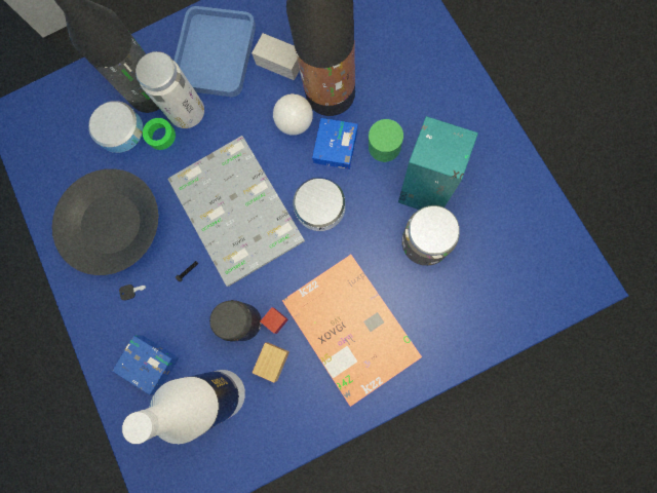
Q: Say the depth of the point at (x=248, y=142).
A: 33.8 inches
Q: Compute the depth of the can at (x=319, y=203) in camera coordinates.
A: 31.3 inches
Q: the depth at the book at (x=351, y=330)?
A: 30.5 inches
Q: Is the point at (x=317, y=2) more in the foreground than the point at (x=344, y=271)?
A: yes
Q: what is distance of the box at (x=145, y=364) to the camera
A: 30.1 inches
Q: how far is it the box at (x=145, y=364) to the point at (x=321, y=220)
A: 14.0 inches
